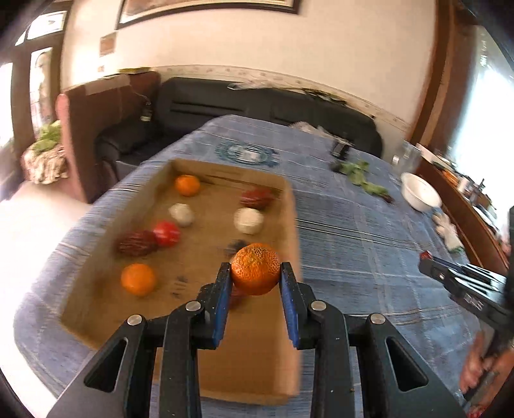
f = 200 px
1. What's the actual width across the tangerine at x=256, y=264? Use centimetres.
About 2.8 centimetres.
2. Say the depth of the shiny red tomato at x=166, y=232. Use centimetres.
About 20.2 centimetres.
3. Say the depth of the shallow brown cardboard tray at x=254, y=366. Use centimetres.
About 13.7 centimetres.
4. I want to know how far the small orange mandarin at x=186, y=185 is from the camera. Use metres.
About 0.279 metres.
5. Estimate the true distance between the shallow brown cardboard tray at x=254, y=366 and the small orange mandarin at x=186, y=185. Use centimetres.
About 24.9 centimetres.
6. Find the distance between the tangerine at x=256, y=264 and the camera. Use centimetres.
About 10.8 centimetres.
